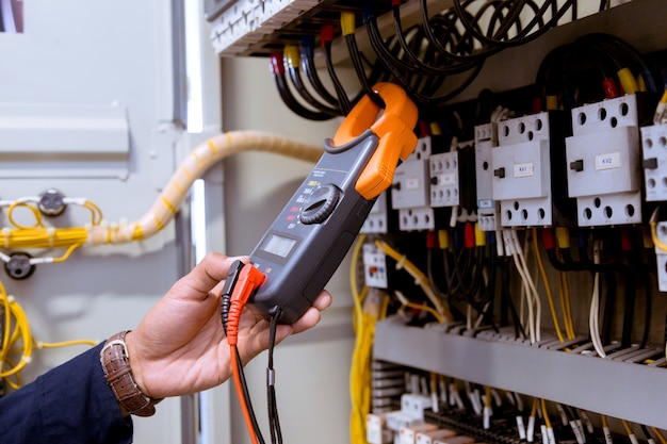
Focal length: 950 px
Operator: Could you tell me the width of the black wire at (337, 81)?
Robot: around 0.7 cm
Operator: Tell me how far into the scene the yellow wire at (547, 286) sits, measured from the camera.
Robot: around 93.6 cm
